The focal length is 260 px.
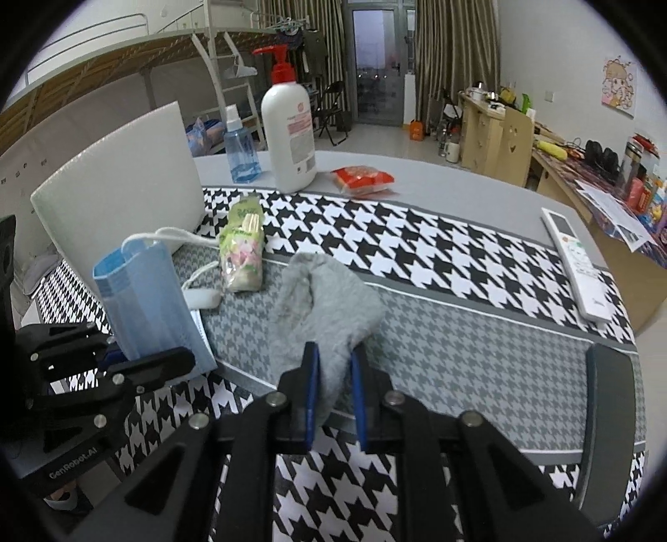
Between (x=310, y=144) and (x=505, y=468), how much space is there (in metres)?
0.352

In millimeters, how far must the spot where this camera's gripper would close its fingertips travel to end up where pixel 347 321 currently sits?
19

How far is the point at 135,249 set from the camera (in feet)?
0.352

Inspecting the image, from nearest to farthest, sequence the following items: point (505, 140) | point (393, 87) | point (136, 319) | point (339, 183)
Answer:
point (136, 319), point (339, 183), point (505, 140), point (393, 87)

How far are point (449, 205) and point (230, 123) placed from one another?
0.322 metres

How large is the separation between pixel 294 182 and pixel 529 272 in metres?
0.292

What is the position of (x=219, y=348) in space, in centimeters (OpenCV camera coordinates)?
(-8.5, 4.8, 17.2)

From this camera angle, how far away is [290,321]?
14.8 centimetres

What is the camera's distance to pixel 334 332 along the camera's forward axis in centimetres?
12.3

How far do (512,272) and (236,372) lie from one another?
253mm

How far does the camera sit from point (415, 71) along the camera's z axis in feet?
7.625

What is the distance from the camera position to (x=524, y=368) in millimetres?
141

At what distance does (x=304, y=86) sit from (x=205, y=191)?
11.181 ft

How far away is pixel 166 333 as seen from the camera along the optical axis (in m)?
0.119

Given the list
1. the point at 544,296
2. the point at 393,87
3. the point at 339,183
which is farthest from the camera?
the point at 393,87

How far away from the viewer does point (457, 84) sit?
221.1 cm

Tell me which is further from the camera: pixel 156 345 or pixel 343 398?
pixel 343 398

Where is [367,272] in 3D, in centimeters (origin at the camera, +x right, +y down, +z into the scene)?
(2.8, -1.0, 21.3)

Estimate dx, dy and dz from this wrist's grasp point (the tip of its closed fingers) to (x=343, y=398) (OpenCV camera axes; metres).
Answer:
(0.004, 0.033, 0.015)

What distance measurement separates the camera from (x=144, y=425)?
0.126 meters

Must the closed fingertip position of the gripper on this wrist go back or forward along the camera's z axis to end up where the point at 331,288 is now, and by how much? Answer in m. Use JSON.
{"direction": "forward", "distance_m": 0.020}

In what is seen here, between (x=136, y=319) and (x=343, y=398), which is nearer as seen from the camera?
(x=136, y=319)

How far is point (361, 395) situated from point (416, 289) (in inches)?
5.26

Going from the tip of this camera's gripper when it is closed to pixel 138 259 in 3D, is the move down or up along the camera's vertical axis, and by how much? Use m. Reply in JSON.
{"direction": "up", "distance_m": 0.049}

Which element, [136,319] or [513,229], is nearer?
[136,319]

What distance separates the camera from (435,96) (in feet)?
7.929

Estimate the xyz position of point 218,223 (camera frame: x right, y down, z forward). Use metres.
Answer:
(-0.144, -0.075, 0.287)
